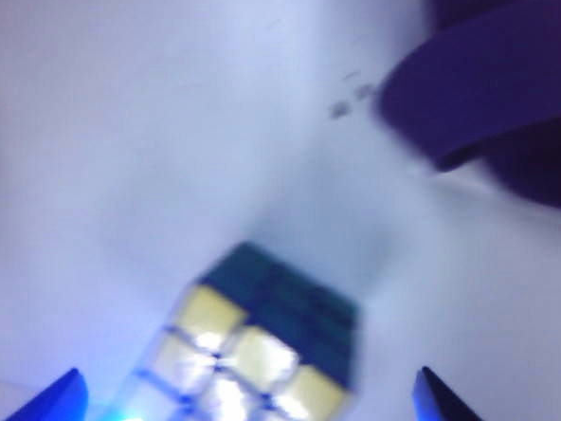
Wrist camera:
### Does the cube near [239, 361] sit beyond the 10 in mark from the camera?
No

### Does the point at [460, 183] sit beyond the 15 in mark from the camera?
No

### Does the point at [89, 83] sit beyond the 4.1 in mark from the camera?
Yes

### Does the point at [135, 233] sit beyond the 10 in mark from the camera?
No

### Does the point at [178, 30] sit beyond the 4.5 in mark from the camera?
Yes

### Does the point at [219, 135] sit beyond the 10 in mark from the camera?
No

